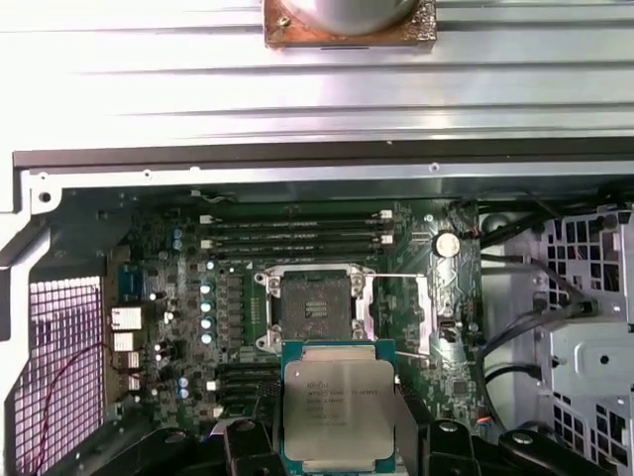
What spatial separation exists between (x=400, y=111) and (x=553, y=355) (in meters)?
0.236

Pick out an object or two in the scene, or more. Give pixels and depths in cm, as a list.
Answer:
- cpu [339, 409]: 15.2 cm

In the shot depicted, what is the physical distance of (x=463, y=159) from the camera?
0.190 meters

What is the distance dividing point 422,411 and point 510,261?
0.273 m

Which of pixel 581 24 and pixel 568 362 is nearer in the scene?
pixel 568 362

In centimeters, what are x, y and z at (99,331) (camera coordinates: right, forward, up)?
(-16.2, 29.4, -6.7)

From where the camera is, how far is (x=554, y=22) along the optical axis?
367mm

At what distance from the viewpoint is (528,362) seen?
35.1 centimetres

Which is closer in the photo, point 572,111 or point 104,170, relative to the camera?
point 104,170

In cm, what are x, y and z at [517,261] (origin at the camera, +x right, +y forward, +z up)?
(18.4, 35.6, -1.7)

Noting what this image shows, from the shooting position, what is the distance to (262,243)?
33.4 cm

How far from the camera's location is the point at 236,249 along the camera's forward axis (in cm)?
33.3

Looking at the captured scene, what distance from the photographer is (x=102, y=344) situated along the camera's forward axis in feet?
0.970

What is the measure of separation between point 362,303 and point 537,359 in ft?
0.565

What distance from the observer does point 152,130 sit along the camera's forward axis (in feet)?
1.177

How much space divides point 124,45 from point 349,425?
37.9cm

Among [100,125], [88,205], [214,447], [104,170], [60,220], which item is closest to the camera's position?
[214,447]

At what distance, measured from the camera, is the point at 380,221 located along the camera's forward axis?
328 mm
